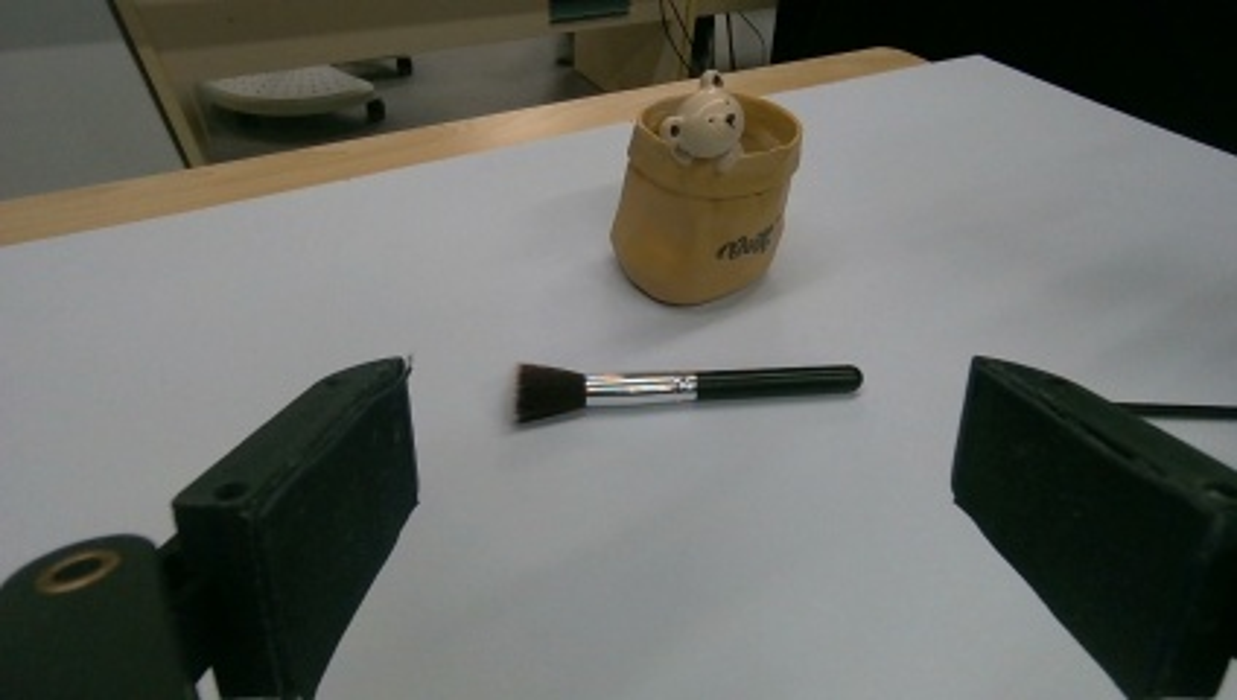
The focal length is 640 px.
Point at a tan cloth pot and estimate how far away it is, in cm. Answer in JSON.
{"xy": [698, 220], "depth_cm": 27.5}
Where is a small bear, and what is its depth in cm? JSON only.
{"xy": [701, 129], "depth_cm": 24.2}
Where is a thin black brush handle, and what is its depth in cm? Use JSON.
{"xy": [724, 386], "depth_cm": 26.0}
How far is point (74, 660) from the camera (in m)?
0.05
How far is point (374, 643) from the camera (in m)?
0.19
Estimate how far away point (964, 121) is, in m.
0.50
